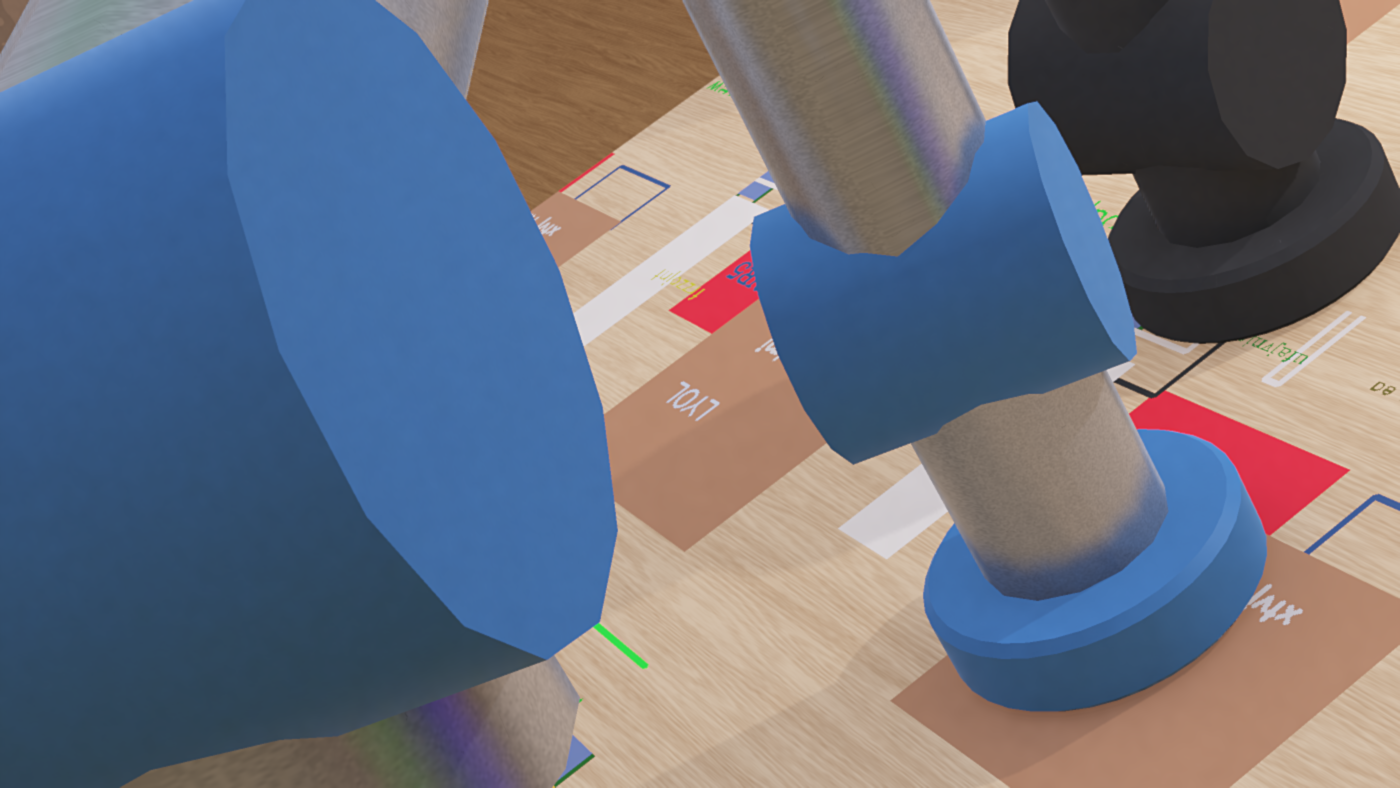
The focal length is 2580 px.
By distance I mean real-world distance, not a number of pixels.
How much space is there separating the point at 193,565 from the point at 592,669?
832 mm

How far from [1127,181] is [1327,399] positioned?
0.254m

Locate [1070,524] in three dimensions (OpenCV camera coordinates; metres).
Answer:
(0.134, 0.047, 0.936)

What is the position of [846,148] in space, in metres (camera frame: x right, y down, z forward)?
(0.049, -0.083, 0.870)

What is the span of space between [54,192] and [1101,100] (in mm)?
800

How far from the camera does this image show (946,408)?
2.969 ft

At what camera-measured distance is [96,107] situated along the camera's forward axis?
0.319 meters

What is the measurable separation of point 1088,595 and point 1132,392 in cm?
18.4

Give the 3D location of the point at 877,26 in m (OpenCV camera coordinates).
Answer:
(0.059, -0.122, 0.860)

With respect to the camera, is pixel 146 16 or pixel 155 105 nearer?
pixel 155 105

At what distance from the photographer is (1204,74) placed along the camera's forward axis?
1.026 metres

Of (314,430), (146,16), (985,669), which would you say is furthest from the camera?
(985,669)

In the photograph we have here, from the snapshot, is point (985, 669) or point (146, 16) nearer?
point (146, 16)

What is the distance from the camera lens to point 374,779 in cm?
35.0

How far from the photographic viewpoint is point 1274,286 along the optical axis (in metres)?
1.077

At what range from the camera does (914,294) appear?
34.70 inches

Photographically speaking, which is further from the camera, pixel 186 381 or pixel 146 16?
pixel 146 16

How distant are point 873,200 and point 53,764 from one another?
0.573 metres

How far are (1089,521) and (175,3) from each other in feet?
1.968

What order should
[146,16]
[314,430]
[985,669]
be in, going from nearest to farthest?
1. [314,430]
2. [146,16]
3. [985,669]

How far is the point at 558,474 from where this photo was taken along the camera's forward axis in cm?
36.2

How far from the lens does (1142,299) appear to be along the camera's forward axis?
1.116 metres

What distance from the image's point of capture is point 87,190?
31.2 cm
